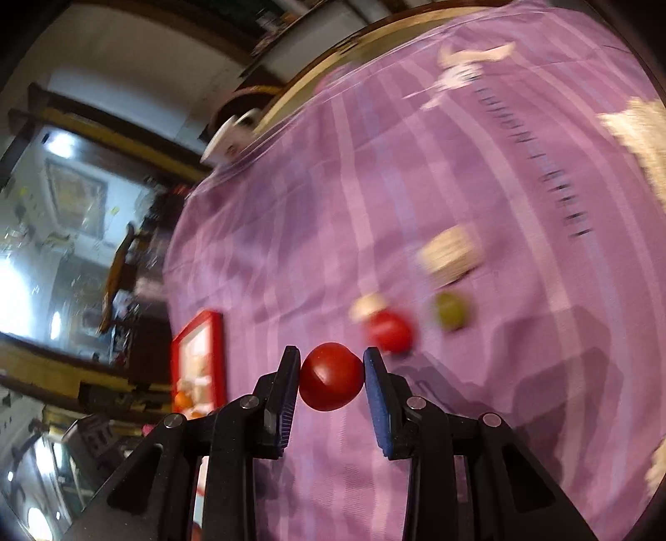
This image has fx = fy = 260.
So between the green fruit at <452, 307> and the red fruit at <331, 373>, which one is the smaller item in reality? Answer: The green fruit
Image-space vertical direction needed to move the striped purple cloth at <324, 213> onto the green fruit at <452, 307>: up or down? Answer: Down
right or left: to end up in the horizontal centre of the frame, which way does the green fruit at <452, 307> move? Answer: Left
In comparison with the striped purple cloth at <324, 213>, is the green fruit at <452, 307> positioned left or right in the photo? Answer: Right
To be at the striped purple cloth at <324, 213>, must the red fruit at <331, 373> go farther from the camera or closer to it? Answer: Farther
